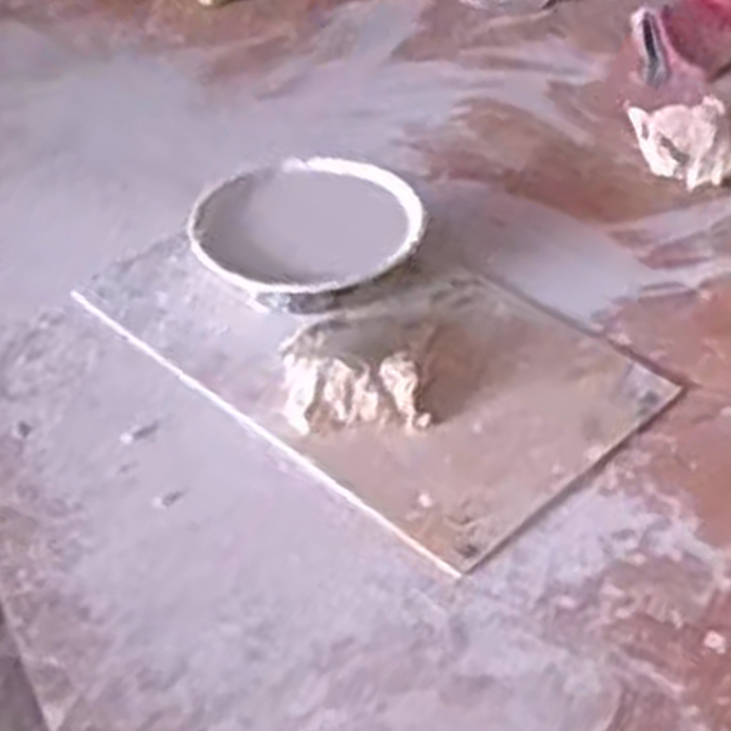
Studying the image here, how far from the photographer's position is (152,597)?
86.5cm

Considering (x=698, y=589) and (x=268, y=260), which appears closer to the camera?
(x=698, y=589)

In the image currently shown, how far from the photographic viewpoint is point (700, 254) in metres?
1.091

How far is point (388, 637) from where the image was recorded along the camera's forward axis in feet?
2.709

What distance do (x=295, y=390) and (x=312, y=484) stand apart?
7.9cm

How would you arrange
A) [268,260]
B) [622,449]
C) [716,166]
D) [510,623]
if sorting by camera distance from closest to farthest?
[510,623], [622,449], [268,260], [716,166]

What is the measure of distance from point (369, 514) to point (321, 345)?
0.487ft

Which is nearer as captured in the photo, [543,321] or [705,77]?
[543,321]

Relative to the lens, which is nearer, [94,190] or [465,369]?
[465,369]

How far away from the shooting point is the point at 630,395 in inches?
38.14

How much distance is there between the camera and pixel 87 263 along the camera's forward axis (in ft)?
3.651

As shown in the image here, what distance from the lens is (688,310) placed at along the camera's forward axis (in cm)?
103.9

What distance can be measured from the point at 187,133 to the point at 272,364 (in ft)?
1.118

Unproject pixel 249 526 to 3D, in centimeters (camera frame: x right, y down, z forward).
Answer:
(-7.2, 10.2, 89.7)

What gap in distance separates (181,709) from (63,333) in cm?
35.7

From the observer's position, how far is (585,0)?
54.77 inches

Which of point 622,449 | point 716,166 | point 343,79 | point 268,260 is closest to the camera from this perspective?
point 622,449

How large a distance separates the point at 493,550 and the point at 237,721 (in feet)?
0.613

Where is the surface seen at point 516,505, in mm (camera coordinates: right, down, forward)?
(98, 91, 893)

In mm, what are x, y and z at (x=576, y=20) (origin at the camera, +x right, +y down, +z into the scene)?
(212, -348, 1360)

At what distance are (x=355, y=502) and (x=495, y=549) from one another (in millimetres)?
99

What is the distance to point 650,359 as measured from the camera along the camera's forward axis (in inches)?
39.24

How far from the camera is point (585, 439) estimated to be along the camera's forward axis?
93.8 cm
